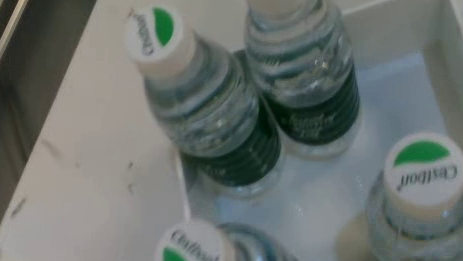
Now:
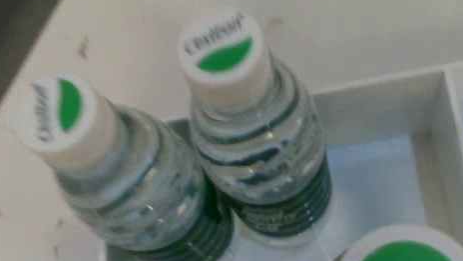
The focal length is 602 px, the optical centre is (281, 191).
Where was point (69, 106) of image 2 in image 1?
[163, 26]
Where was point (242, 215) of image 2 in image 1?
[290, 125]
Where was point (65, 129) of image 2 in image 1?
[163, 43]
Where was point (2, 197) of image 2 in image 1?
[77, 150]
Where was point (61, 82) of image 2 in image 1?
[154, 10]
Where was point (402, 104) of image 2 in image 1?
[411, 19]
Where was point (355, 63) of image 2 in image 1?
out of view
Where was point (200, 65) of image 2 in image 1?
out of view
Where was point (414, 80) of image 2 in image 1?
out of view
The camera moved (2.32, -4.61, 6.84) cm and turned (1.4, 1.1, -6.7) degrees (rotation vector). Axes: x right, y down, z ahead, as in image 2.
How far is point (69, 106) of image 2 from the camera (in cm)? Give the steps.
Match in image 1: (163, 26)
Lens distortion: small
With the camera's turn undone = (163, 26) rotated by (-1.4, -1.1, 6.7) degrees = (171, 28)
Shift in x = 171 − 69 = 102 px
Pixels from centre = 171 − 281 = -110 px
Depth = (focal length × move right − pixels from centre × move ahead) ÷ shift = (602 × 2.32 − (-110) × 6.84) ÷ 102 = (1396.64 − (-752.4)) ÷ 102 = 2149.04 ÷ 102 = 21.1 cm
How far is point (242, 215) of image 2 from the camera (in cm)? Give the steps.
Match in image 1: (290, 125)
Lens distortion: small
With the camera's turn undone = (290, 125) rotated by (-1.4, -1.1, 6.7) degrees = (285, 141)
Shift in y = 141 − 215 = -74 px
Pixels from centre = 141 − 191 = -50 px
Depth = (focal length × move down − pixels from centre × move ahead) ÷ shift = (602 × (-4.61) − (-50) × 6.84) ÷ (-74) = (-2775.22 − (-342)) ÷ (-74) = -2433.22 ÷ (-74) = 32.9 cm
